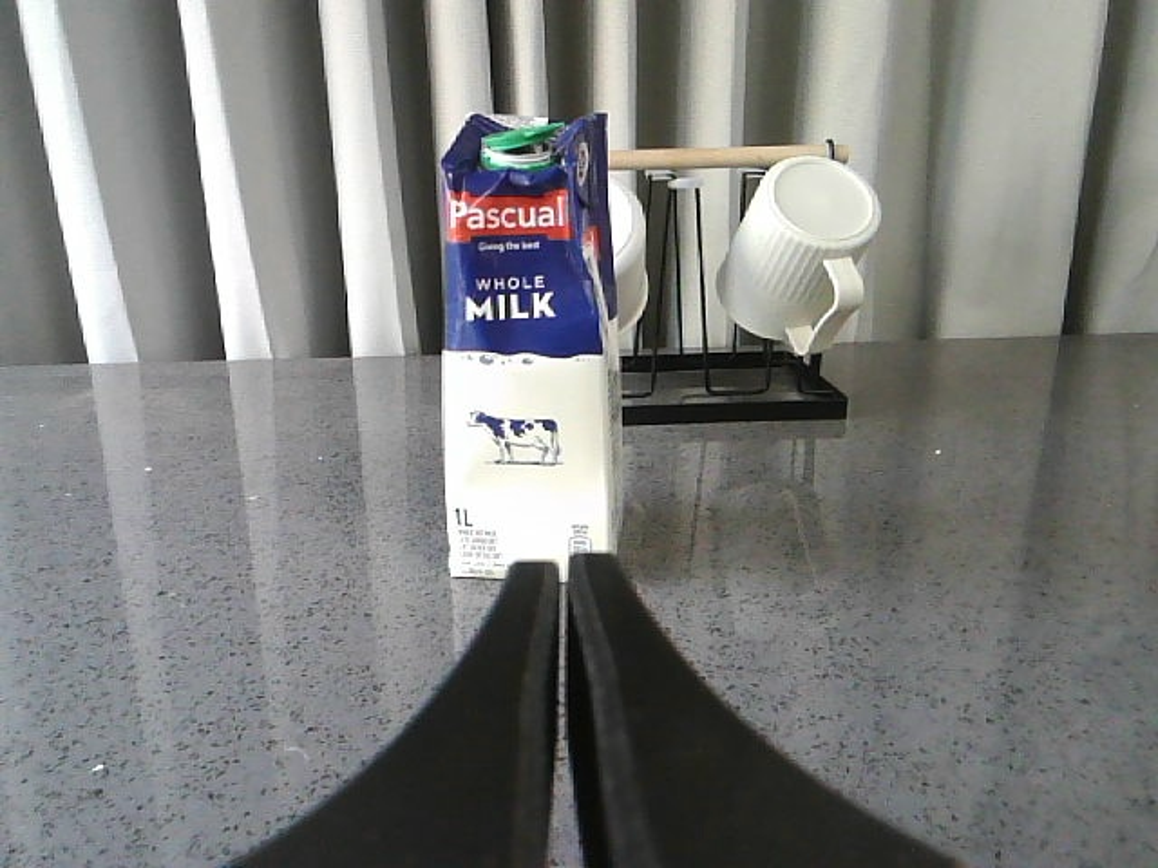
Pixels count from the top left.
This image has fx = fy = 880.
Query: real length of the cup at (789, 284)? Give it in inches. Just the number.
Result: 4.7
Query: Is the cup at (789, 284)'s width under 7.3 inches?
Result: yes
